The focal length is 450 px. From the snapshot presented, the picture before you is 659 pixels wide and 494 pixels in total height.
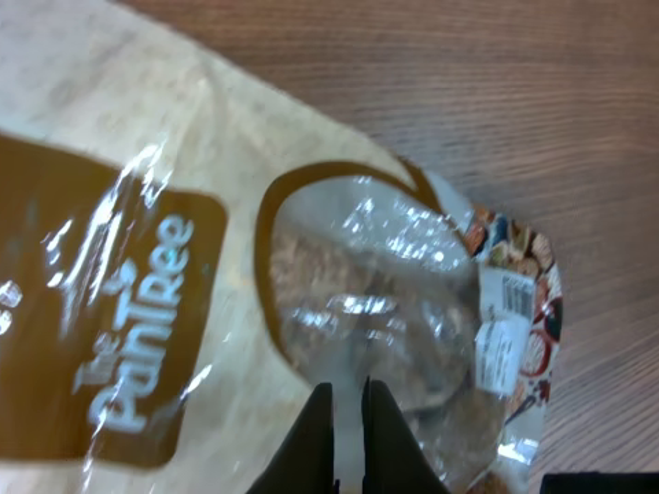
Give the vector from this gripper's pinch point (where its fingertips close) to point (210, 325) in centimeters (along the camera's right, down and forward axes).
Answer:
(-3.5, -1.4, 2.1)

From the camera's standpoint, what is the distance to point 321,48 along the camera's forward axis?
0.148 metres

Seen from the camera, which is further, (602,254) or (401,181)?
(602,254)

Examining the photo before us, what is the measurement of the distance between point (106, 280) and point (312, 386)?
0.207ft

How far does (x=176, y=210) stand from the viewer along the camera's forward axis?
0.387ft

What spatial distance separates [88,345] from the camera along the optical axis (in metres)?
0.107

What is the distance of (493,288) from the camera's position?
17.1cm

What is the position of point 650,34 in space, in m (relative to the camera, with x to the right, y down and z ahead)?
(0.176, -0.116, 0.233)

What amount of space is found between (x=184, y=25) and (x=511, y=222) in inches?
5.47

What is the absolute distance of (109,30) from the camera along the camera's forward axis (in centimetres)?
11.7

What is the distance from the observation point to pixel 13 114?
0.340ft

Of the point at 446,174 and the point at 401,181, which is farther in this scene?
the point at 446,174

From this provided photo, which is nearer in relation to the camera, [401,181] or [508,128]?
[401,181]

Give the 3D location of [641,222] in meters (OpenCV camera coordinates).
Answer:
(0.186, -0.014, 0.254)

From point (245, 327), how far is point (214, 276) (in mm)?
16

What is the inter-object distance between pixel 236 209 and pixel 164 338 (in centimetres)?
3.9

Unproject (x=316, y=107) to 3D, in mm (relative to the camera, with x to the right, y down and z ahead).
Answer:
(-4, -47, 150)

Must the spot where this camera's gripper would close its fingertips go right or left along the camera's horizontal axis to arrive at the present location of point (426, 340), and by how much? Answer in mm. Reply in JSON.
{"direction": "right", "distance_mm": 29}

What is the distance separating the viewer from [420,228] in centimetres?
15.9

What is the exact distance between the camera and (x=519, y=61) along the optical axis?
0.623 ft

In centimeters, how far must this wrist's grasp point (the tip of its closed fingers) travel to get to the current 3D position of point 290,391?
3.7

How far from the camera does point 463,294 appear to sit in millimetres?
164

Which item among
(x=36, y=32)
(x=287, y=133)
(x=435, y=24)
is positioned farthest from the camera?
(x=435, y=24)

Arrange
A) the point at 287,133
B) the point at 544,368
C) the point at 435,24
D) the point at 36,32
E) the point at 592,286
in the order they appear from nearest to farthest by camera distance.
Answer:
the point at 36,32 → the point at 287,133 → the point at 435,24 → the point at 544,368 → the point at 592,286

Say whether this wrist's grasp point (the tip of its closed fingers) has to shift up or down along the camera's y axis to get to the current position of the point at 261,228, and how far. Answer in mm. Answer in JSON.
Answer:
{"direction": "up", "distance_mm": 39}

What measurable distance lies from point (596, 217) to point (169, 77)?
0.719ft

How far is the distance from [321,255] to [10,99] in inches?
3.38
